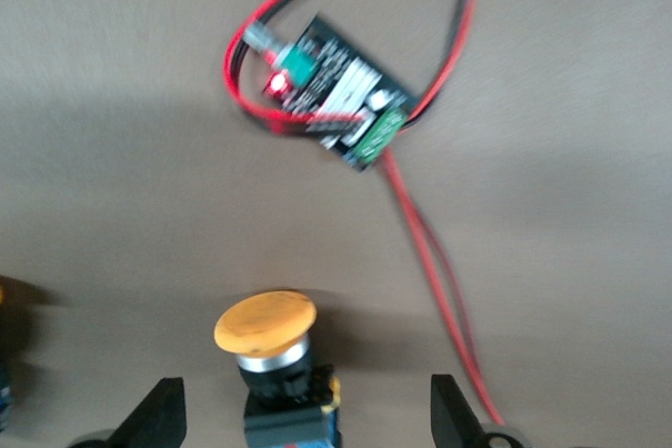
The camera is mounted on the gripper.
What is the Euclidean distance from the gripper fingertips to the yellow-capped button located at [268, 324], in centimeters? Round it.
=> 3 centimeters.
